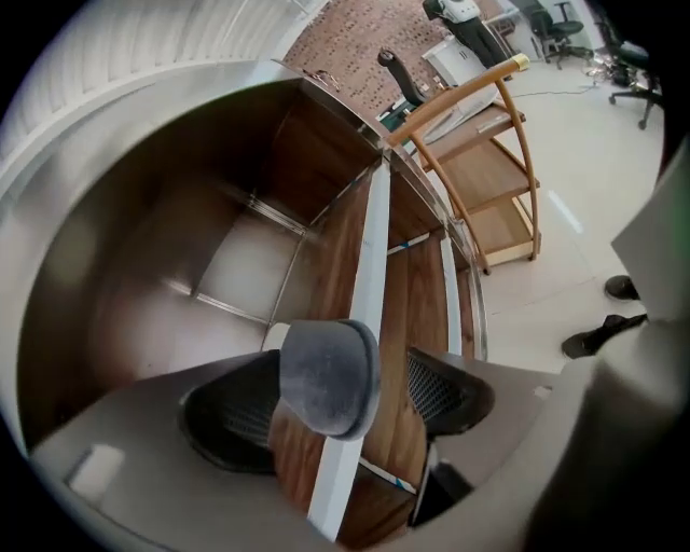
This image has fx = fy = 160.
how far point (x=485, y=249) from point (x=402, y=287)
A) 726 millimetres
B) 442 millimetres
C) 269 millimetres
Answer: B
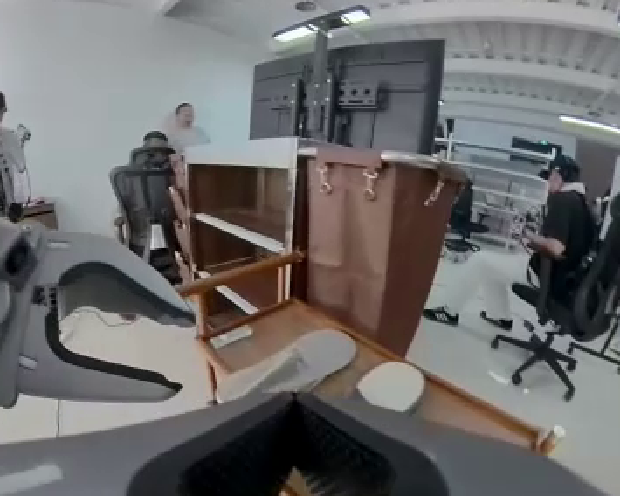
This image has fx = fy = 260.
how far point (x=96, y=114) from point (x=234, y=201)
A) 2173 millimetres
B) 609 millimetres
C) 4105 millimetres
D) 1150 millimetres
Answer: A
